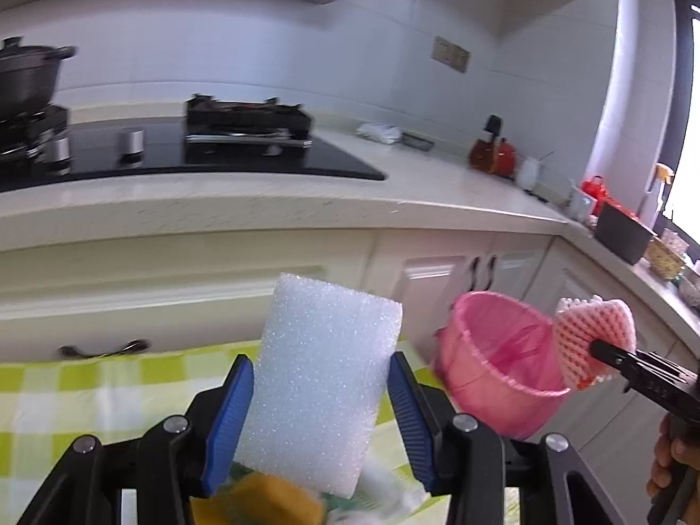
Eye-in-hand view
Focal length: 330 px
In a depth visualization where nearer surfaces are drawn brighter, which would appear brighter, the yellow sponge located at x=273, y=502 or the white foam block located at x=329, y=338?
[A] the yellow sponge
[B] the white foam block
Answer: [B] the white foam block
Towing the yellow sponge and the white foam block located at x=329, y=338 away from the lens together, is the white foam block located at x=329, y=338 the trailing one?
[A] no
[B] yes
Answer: [B] yes
